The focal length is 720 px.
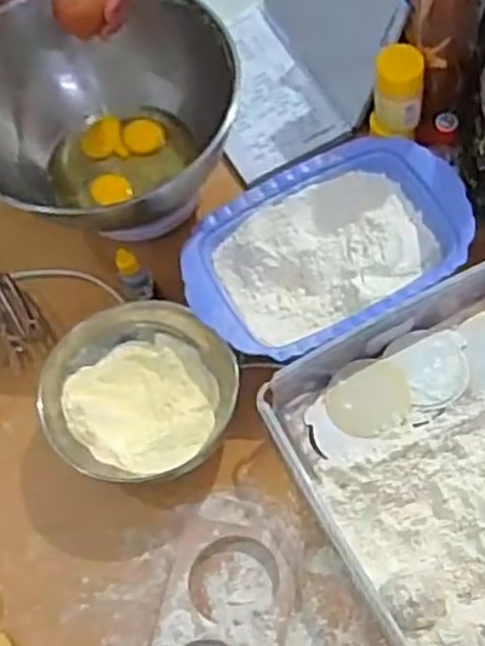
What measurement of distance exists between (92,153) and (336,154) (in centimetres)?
25.3

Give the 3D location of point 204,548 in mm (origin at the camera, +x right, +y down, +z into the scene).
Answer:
(-35, 199, 630)

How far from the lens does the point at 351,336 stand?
65.7 cm

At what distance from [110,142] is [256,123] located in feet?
0.513

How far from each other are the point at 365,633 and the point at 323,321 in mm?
296

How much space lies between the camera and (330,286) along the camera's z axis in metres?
0.721

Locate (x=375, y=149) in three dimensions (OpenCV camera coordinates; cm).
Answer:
(13.3, -16.3, 74.7)

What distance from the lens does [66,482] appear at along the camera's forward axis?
2.282ft

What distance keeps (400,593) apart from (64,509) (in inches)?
12.65

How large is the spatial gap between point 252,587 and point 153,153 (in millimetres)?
456

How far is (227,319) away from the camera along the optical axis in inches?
26.89

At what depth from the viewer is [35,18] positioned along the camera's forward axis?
81.4 cm

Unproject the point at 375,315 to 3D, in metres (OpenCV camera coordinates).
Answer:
(0.120, -0.006, 0.659)

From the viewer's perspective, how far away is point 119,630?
61.9 centimetres

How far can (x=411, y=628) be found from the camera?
1.778ft

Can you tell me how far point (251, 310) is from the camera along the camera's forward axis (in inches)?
28.99

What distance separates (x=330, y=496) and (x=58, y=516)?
253 millimetres

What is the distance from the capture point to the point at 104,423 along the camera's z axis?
2.332 feet
